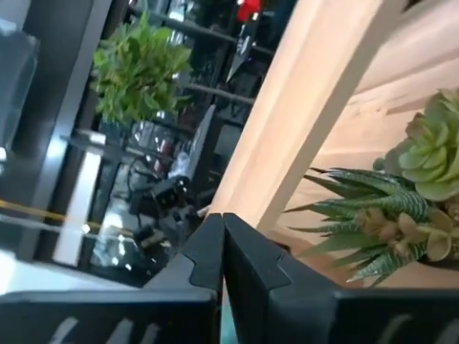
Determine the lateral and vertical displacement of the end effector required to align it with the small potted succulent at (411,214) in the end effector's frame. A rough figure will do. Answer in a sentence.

It's 11 centimetres right and 3 centimetres down in the gripper's frame.

